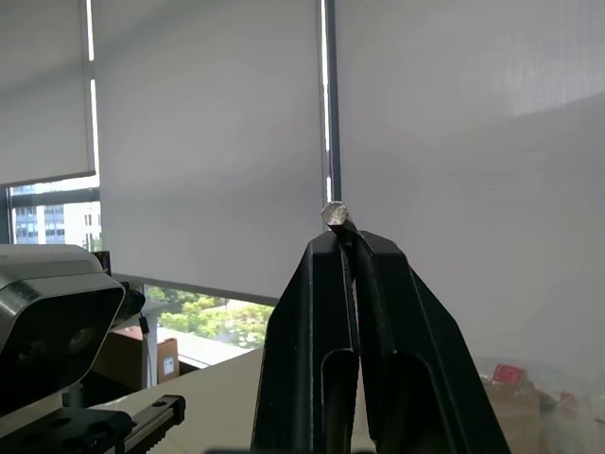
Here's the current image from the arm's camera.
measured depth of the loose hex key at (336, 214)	0.094 m
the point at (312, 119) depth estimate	0.850 m
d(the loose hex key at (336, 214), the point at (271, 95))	0.867 m
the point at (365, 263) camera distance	0.078 m
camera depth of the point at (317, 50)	0.828 m
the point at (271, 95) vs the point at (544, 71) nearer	the point at (544, 71)
